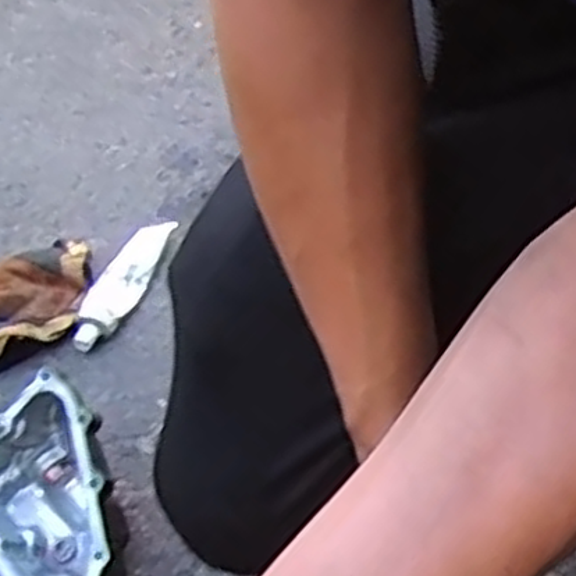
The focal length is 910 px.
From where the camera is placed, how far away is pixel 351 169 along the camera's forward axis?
1.230 feet

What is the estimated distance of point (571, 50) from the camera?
0.41 meters

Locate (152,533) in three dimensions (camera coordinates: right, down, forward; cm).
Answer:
(-9.6, 17.6, 65.6)

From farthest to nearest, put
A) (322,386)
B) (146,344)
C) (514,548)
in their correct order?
(146,344) → (322,386) → (514,548)

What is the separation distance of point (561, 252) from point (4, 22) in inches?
36.77

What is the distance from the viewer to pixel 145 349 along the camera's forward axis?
2.512ft

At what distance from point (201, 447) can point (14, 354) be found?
0.28m

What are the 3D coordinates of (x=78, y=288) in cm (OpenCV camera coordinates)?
(-17.2, 0.2, 77.5)

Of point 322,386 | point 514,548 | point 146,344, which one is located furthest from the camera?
point 146,344

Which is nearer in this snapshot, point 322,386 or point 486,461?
point 486,461

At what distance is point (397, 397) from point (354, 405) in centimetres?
2.0

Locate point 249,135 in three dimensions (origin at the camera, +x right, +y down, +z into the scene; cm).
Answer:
(-1.5, -6.2, 37.7)

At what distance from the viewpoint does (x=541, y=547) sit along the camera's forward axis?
26.4cm

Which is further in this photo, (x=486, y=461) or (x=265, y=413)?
(x=265, y=413)

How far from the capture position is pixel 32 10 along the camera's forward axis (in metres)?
1.09

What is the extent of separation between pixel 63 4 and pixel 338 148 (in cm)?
81.0

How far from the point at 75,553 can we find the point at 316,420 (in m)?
0.23

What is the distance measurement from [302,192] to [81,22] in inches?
29.88

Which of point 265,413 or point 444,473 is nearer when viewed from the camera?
point 444,473

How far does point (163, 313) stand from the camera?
0.79 m

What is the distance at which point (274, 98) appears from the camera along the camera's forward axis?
36.2 cm

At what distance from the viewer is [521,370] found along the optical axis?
275 mm

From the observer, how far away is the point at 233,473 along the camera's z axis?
0.53 metres
